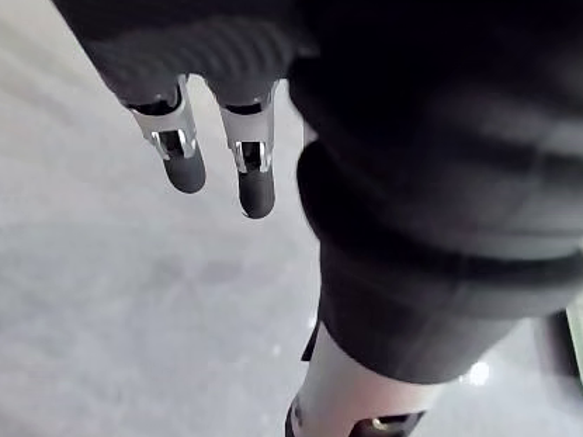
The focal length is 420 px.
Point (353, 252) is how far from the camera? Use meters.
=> 0.053 m
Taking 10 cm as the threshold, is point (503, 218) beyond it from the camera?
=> no
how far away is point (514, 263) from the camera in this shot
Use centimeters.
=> 5.1 cm
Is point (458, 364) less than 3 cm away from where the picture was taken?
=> no
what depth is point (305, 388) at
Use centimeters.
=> 8.5 cm
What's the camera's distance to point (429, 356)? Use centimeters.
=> 5.9 cm
